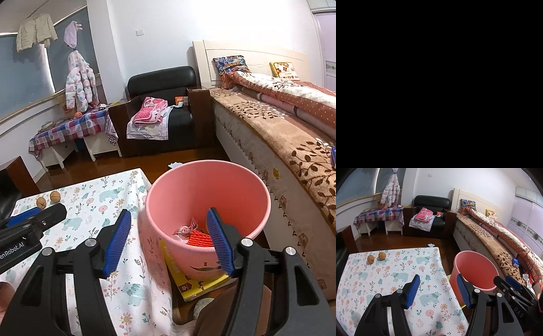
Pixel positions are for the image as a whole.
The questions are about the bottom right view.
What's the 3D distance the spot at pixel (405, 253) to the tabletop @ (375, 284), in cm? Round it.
19
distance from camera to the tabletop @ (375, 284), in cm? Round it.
20
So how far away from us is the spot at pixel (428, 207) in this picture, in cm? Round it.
145
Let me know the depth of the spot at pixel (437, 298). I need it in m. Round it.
0.22
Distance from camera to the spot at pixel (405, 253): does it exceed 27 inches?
no
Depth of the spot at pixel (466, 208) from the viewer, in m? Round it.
1.38
